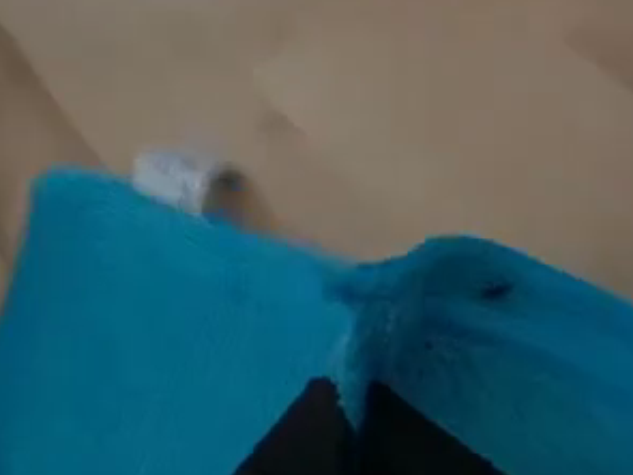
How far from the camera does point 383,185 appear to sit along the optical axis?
0.489ft

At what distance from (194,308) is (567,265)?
8.1 cm

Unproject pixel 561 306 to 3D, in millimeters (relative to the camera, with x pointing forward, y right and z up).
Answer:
(118, 41, -12)

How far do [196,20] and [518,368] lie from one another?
134mm

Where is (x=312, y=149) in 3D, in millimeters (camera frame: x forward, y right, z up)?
(162, -1, 20)

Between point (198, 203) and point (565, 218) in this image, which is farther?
point (198, 203)

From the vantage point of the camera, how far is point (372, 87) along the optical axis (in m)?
0.160

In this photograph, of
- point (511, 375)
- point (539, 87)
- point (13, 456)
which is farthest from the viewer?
point (13, 456)

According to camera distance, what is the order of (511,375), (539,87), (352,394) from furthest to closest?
(539,87) > (511,375) > (352,394)

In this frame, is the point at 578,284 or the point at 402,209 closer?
the point at 578,284

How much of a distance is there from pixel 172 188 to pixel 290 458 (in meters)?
0.111

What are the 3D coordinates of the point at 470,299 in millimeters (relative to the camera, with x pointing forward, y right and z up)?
(125, 28, -11)

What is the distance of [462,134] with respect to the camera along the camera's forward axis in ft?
0.472

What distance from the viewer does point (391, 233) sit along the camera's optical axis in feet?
0.471

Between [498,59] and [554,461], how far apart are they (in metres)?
0.080

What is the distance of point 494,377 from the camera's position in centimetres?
12.0

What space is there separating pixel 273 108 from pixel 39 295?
79mm

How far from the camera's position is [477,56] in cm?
14.8

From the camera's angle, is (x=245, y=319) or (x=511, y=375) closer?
(x=511, y=375)

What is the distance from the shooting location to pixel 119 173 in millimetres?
193

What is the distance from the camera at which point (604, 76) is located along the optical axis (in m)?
0.133

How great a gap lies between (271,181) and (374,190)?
1.08 inches

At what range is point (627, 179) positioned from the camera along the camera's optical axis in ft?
0.408
